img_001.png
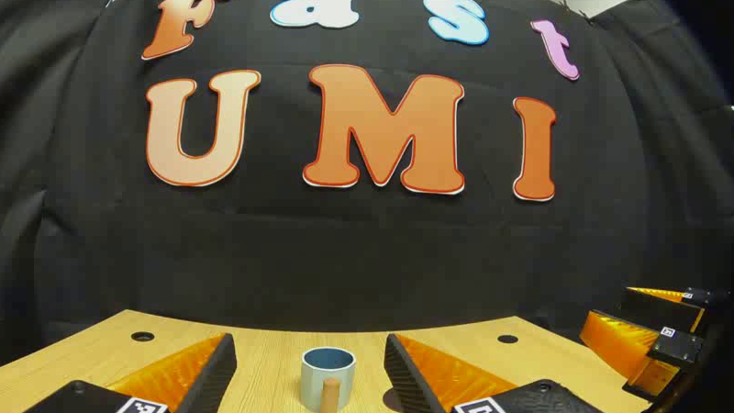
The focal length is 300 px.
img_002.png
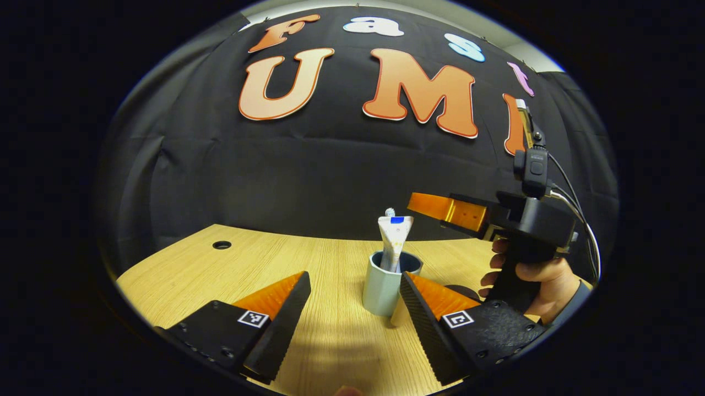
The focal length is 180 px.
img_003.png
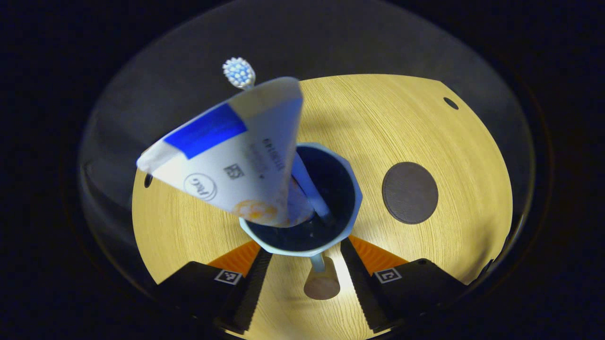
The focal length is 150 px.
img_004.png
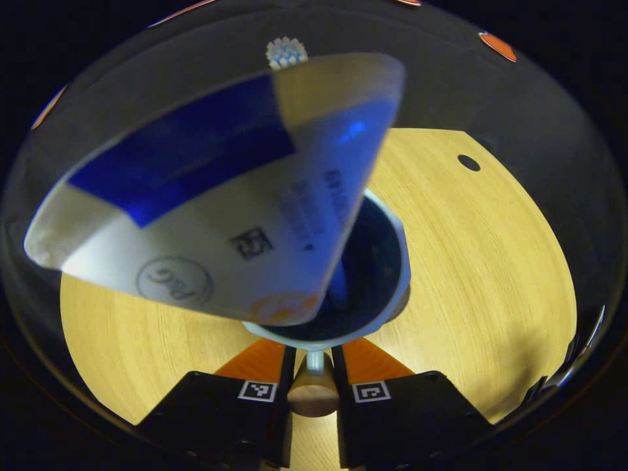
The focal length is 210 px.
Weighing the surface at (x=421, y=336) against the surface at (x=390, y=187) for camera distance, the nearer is the surface at (x=421, y=336).
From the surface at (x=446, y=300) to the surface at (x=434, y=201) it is 19.3 cm.
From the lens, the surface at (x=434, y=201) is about 32.4 cm away.
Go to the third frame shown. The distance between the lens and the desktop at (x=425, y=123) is 23.4 cm.
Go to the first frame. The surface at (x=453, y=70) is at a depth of 72.6 cm.
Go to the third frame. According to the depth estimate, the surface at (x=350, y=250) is 10.6 cm from the camera.
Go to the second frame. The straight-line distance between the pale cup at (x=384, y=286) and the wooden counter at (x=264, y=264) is 29.6 cm.
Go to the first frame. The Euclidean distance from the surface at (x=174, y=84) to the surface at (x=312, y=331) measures 82.6 cm.
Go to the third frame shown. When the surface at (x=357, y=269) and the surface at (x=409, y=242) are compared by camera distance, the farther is the surface at (x=409, y=242).
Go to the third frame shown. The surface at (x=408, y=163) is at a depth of 20.8 cm.
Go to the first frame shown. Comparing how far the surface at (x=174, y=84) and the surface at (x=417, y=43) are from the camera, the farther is the surface at (x=417, y=43).
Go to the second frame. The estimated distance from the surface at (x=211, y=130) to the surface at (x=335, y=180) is 50.7 cm.
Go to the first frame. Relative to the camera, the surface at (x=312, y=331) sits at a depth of 66.6 cm.
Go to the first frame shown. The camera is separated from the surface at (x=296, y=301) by 66.7 cm.
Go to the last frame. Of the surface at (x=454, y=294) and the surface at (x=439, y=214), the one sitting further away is the surface at (x=439, y=214).
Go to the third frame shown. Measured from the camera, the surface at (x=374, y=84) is 29.0 cm away.
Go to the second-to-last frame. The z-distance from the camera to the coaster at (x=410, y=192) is 19.1 cm.
